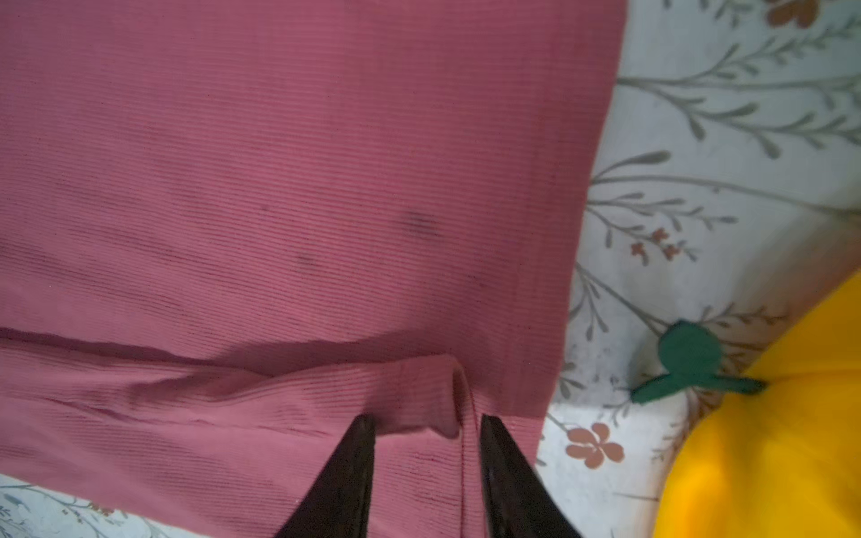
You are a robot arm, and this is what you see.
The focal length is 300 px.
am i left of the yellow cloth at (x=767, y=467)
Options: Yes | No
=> Yes
